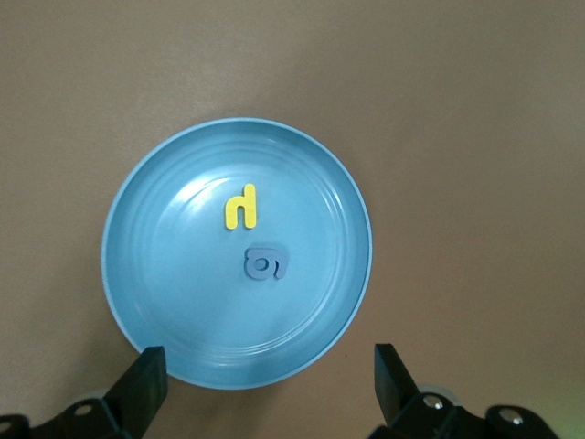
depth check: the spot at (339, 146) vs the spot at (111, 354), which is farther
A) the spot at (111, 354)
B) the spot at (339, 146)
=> B)
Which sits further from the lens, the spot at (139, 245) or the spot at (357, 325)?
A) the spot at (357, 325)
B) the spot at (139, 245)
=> A)
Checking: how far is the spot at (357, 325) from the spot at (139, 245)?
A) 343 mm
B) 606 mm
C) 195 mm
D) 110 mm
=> C)
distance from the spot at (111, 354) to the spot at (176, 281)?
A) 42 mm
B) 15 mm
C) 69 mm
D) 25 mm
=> C)
